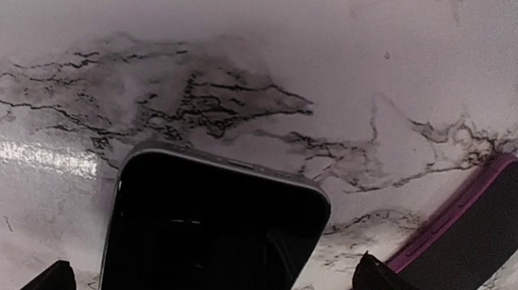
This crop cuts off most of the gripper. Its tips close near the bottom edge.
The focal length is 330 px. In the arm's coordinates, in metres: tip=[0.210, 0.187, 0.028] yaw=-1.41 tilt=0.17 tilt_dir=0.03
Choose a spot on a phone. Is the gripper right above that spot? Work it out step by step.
Phone: at (214, 234)
Where the gripper would land: (214, 255)
Offset right in the picture ≈ 0.000 m
Offset up in the picture ≈ 0.009 m
Picture right, in the arm's axes = (cos(yaw), sin(yaw)) = (cos(-1.41), sin(-1.41)) = (0.160, -0.987)
Picture up, in the arm's axes = (-sin(yaw), cos(yaw)) = (0.987, 0.160)
Move = offset right × picture right + offset up × picture up = 0.000 × (0.160, -0.987) + 0.009 × (0.987, 0.160) = (0.009, 0.001) m
Target = tip + move = (0.210, 0.187) + (0.009, 0.001) = (0.219, 0.188) m
Length of the move = √(0.009² + 0.001²) = 0.009 m
Lined up (within 0.02 m)? 0.009 < 0.02, so yes
